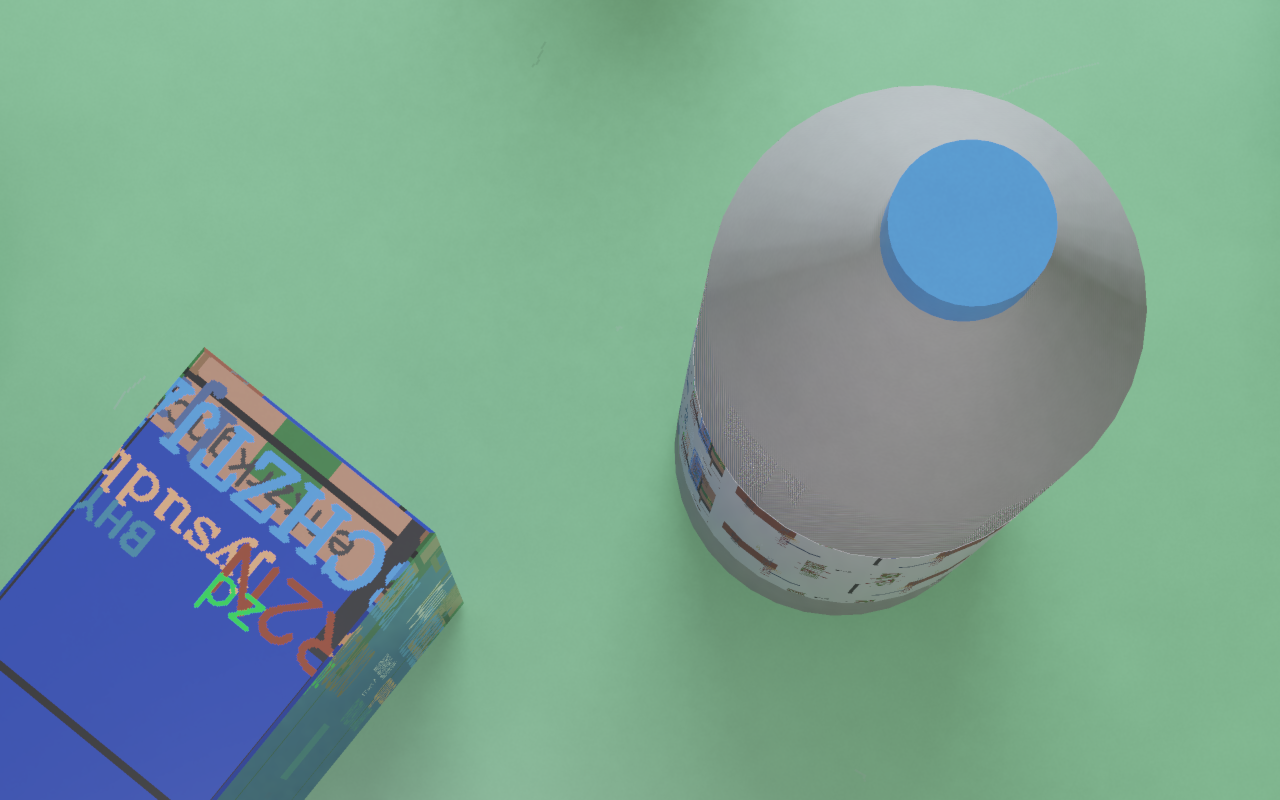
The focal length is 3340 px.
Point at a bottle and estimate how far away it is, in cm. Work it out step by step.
Pixel: (901, 345)
Endpoints: (743, 180), (1030, 503)
Apparent span = sqrt((1030 - 743)^2 + (503 - 180)^2) = 432 px
Real span ≈ 8.6 cm
Depth = focal length * real span / apparent span = 3340 * 8.6 / 432 = 66.5 cm
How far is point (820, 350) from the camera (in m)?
0.63
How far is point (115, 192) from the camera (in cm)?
90.3
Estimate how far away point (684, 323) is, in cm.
90.0
